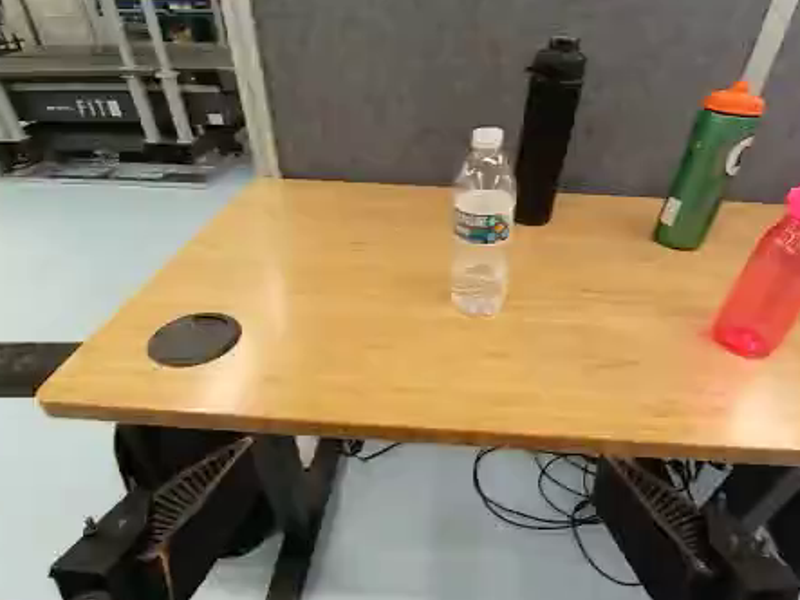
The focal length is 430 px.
Which side of the orange cap at pixel (735,98) is the tall black bottle at pixel (558,65) on, right or left?
a: right
b: left
=> b
To set a cup at the far right of the pair in the image, next to which object should it go, the green bottle at pixel (719,141) or the tall black bottle at pixel (558,65)?
a: the green bottle
b: the tall black bottle
=> a
If the image is revealed gradually from the bottom up, which of the pink-red bottle at pixel (791,261) or the orange cap at pixel (735,98) appears last?
a: the pink-red bottle
b: the orange cap
=> b
